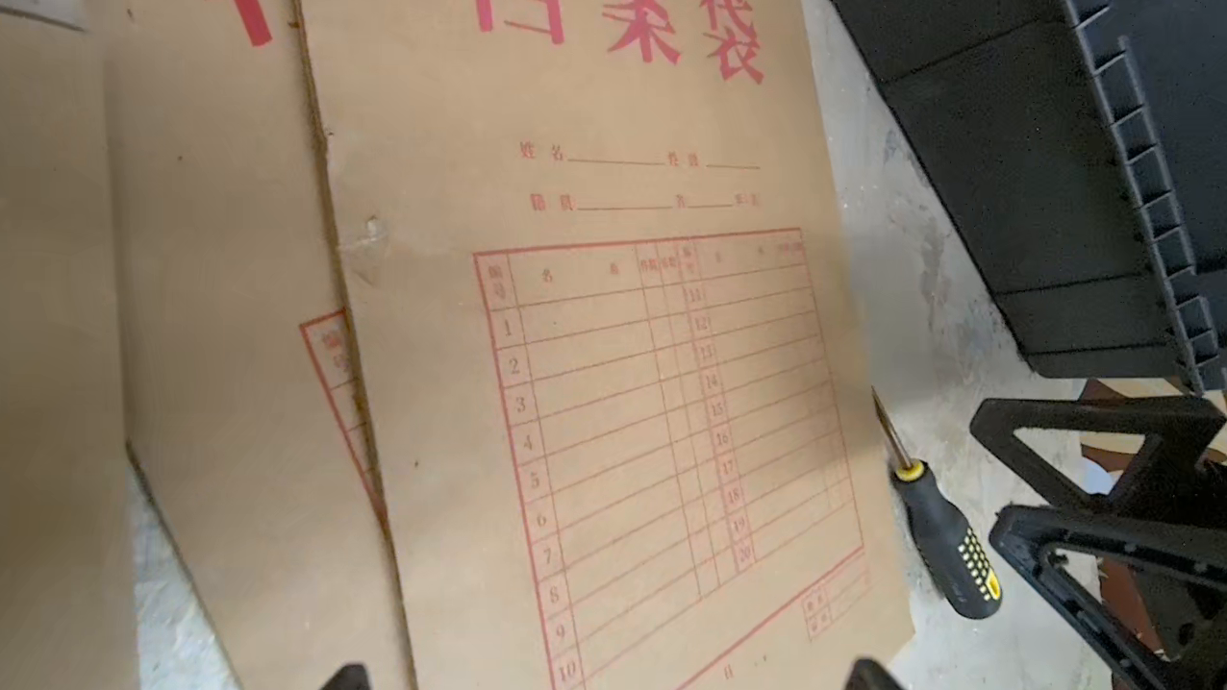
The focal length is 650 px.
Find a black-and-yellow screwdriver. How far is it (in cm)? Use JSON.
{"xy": [944, 547], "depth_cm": 33.3}
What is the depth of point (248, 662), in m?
0.13
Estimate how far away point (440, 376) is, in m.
0.17
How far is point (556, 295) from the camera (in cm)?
20.2
